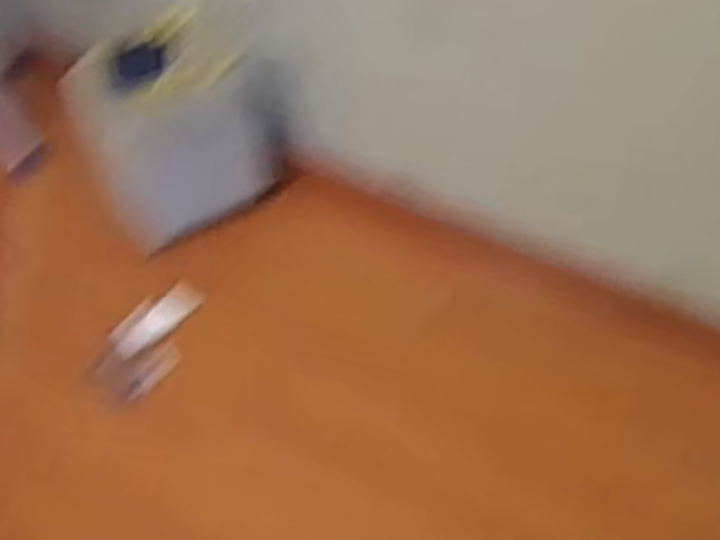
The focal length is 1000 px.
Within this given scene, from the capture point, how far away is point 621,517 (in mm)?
1794

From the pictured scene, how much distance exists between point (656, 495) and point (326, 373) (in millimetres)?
612

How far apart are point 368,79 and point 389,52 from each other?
0.222 ft

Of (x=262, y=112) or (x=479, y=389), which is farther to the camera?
(x=262, y=112)

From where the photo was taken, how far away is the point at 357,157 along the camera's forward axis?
201.0 centimetres

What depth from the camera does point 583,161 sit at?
184.1 centimetres

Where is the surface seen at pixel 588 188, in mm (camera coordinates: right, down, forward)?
(403, -145, 1849)

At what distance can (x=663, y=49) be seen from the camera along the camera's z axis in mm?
1707

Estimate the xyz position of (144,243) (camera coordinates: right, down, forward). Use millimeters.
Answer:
(-477, -58, 2184)

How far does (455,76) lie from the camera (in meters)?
1.89

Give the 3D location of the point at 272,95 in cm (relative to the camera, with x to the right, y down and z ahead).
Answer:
(-17.7, -35.0, 201.4)

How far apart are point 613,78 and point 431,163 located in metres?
0.37

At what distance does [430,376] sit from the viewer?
1807mm

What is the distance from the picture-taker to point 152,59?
1931mm

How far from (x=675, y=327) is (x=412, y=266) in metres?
0.49

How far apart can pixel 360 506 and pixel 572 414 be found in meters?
0.41

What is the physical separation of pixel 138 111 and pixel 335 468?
2.688 feet

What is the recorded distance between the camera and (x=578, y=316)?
1902 millimetres

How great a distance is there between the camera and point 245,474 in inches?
66.26

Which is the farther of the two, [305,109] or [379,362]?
[305,109]
